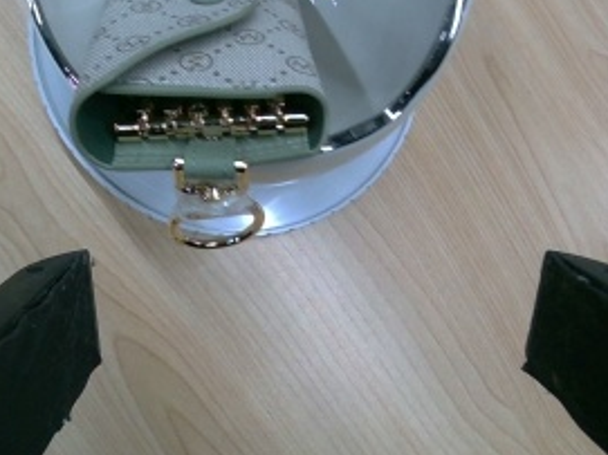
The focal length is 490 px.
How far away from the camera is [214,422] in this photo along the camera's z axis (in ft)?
0.690

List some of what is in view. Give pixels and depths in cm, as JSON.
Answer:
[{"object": "key case", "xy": [200, 72], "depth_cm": 11.9}]

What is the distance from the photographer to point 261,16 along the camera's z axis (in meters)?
0.141

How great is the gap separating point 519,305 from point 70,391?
0.751 feet

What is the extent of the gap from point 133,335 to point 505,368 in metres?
0.181

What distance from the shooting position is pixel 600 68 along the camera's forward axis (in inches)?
10.85

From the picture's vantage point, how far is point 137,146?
0.126 meters

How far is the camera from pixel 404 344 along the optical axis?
235mm

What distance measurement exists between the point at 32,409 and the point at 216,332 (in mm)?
148

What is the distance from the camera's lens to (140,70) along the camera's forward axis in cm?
11.7

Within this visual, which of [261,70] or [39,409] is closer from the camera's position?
[39,409]

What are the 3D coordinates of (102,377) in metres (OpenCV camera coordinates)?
(-0.086, 0.064, 0.200)

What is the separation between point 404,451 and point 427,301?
0.072 metres

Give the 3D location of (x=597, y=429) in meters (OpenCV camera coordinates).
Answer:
(0.046, 0.032, 0.079)

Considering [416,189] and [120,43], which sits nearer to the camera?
[120,43]

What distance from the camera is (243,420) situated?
0.702ft

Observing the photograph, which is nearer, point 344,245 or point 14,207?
point 14,207

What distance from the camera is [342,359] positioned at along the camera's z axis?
0.227 meters
